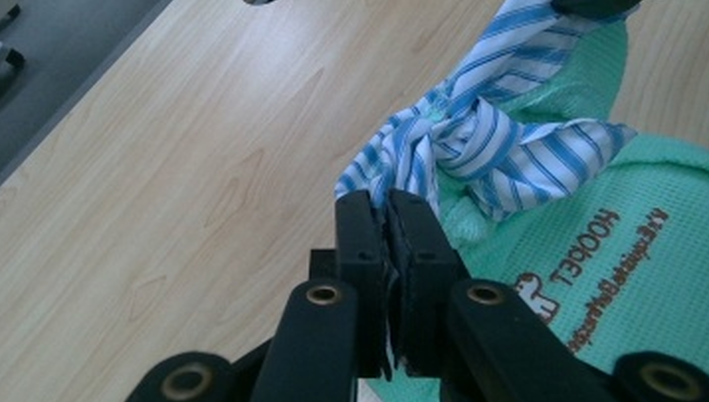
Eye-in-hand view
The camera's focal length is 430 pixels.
> Tell me: the knot at (456, 131) or point (0, 165), which is nearer the camera?
knot at (456, 131)
> Compare the depth of point (242, 155) and point (706, 201). Which is farther?
point (242, 155)
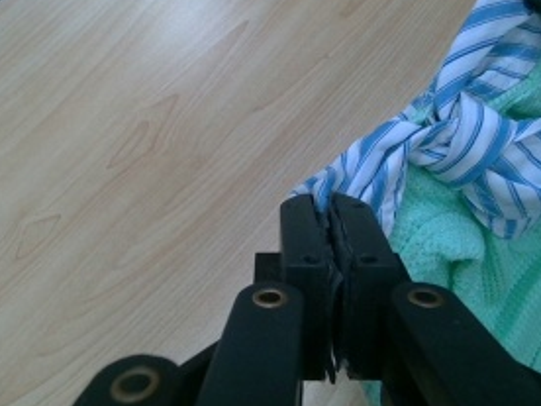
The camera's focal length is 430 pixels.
> Tell me: point (338, 306) or point (383, 48), which is nearer the camera?
point (338, 306)
> Compare the depth of point (477, 116) and point (259, 324). Which is farther?
point (477, 116)
